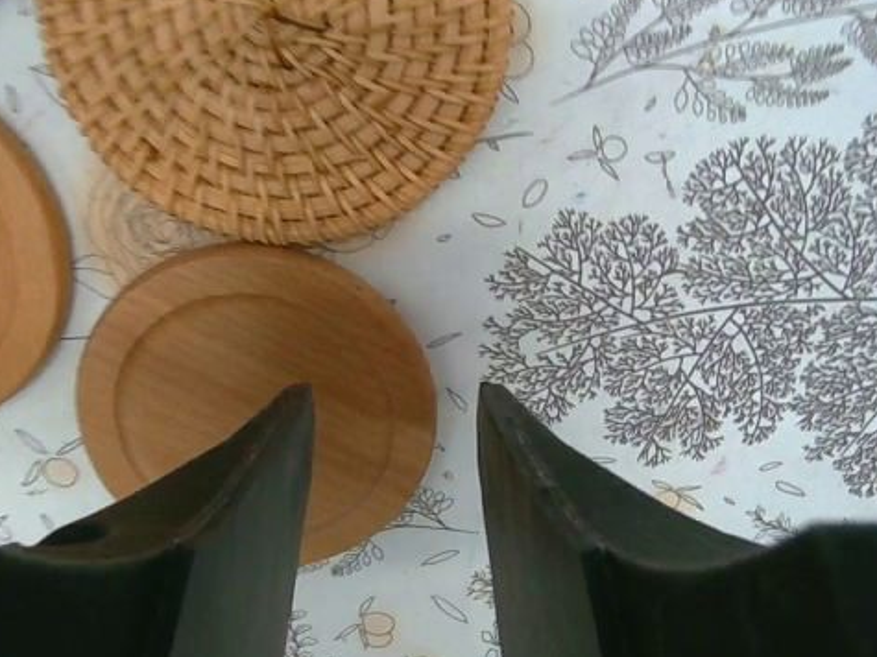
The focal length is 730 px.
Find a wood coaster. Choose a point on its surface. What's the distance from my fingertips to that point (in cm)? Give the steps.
Where the fingertips would meet: at (394, 400), depth ≈ 14.9 cm
Wood coaster: at (226, 325), depth ≈ 17.2 cm
Ahead = object depth - fingertip depth = 17.2 - 14.9 = 2.3 cm
Right of the fingertips ≈ -4.0 cm
Down from the fingertips ≈ -1.5 cm
Straight-line distance = √(ahead² + right² + down²) = √(2.3² + (-4.0)² + (-1.5)²) = 4.9 cm
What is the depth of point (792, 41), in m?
0.15
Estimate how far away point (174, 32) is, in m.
0.15
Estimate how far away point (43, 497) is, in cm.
19.7
